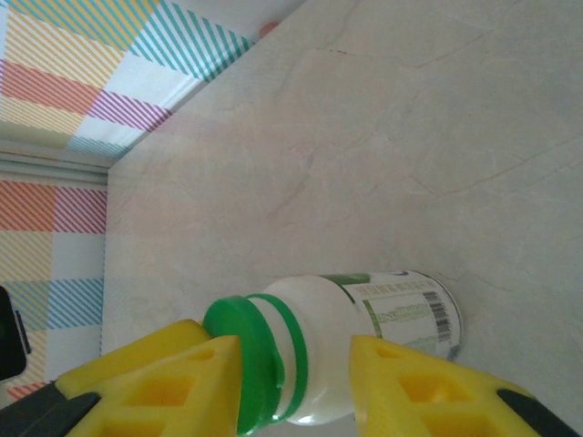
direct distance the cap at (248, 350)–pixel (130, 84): 15 inches
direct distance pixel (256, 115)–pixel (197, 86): 5 inches
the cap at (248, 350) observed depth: 4 inches
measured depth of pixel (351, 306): 5 inches
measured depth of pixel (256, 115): 12 inches
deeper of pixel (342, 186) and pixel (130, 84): Pixel (130, 84)
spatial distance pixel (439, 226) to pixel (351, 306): 3 inches
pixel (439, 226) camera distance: 7 inches
